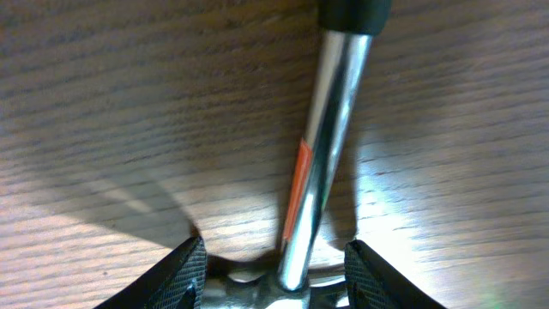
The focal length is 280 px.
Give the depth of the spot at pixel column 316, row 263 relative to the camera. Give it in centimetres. 10.4 cm.
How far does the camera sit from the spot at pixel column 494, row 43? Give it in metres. 0.062 m.
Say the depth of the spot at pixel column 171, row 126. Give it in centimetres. 7.1 cm.
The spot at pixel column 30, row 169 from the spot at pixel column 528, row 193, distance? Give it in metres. 0.150 m.
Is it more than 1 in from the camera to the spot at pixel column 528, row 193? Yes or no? Yes.
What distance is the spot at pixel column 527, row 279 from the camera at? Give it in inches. 4.5 in.
